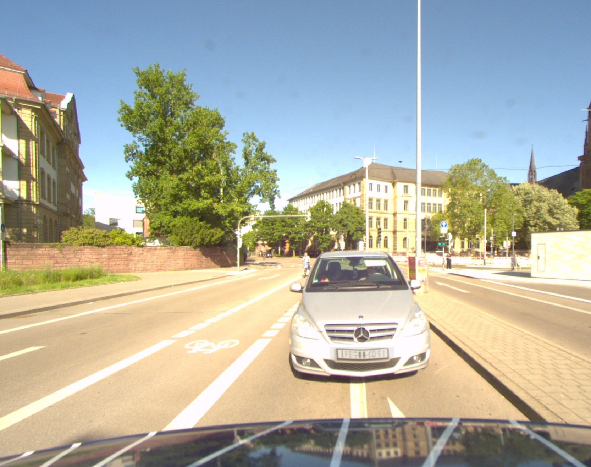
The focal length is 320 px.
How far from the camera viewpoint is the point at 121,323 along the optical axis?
9207 mm

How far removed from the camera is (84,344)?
709 cm

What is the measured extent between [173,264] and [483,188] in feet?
182

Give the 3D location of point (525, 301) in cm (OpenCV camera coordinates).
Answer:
(801, 232, 989)

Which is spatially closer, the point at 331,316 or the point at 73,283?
the point at 331,316

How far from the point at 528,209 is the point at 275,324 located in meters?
74.1

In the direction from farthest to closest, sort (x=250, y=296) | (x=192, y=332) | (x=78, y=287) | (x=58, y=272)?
(x=58, y=272)
(x=78, y=287)
(x=250, y=296)
(x=192, y=332)

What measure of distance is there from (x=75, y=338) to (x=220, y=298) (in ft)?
19.2

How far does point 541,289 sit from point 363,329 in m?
14.1

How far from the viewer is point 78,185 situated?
57.8 m

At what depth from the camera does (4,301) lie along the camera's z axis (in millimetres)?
13118

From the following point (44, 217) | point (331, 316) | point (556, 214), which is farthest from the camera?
point (556, 214)

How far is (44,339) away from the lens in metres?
7.80

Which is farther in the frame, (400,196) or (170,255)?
(400,196)

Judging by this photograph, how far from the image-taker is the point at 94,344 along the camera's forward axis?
23.1ft

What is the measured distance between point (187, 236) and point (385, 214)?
55.7m

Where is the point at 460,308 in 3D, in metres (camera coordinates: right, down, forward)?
(4.43, 1.98, 7.89)

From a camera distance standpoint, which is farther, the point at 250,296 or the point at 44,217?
the point at 44,217

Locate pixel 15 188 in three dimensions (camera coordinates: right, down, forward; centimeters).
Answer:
(-2471, -379, 3427)

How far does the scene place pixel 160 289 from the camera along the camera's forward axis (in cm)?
1716

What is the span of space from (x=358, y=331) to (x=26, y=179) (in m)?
40.1

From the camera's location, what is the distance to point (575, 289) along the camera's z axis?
1257 cm

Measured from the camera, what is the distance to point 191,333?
24.4 feet
